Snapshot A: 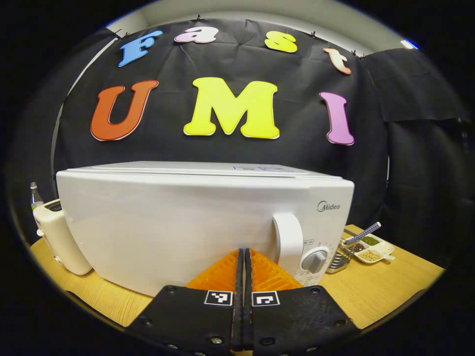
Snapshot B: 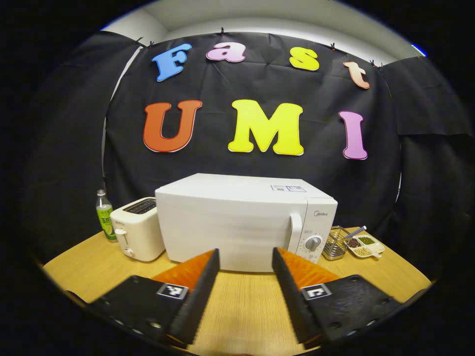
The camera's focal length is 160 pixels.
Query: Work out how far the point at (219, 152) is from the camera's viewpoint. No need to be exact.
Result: Approx. 705 mm.
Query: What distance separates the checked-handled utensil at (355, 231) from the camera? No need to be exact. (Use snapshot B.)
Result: Approx. 334 mm.
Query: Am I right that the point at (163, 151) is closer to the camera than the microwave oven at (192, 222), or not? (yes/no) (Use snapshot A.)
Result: No.
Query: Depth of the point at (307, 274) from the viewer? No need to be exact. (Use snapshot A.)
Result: Approx. 154 mm.
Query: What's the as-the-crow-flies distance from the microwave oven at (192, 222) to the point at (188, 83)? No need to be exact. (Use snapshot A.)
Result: Approx. 632 mm.
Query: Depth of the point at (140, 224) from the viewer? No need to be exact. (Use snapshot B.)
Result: Approx. 325 mm.
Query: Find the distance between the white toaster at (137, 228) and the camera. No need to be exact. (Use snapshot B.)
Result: Approx. 316 mm.
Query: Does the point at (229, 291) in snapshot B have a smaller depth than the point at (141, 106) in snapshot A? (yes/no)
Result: Yes.
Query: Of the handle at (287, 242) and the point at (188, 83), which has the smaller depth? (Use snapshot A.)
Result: The handle at (287, 242).
